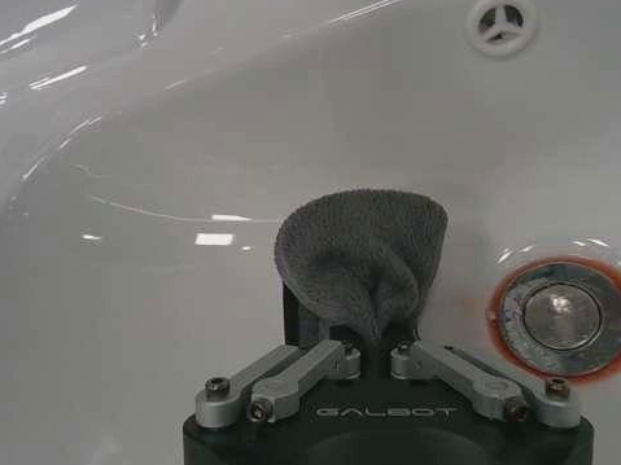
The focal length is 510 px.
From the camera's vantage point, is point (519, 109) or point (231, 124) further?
point (231, 124)

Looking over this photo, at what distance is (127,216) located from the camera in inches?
11.50

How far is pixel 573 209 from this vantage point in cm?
23.9

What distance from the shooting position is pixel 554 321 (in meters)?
0.233

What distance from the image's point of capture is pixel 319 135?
26.0 centimetres

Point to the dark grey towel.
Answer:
(363, 255)

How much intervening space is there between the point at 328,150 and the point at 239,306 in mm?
100

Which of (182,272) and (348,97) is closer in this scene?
(348,97)

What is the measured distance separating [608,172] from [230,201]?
19.7cm

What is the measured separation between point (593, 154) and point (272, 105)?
15.8cm

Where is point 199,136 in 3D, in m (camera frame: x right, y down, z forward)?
(-0.060, -0.052, 0.275)

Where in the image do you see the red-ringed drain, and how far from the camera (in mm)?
[565, 319], 231 mm

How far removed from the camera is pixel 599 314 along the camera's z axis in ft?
0.739

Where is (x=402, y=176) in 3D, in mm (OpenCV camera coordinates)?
(48, -29, 259)

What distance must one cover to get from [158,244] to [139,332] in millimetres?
50

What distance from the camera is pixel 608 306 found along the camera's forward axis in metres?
0.225

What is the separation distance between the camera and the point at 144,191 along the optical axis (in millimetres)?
291

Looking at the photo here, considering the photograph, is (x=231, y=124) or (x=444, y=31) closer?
(x=444, y=31)

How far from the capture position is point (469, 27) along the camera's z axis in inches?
8.32
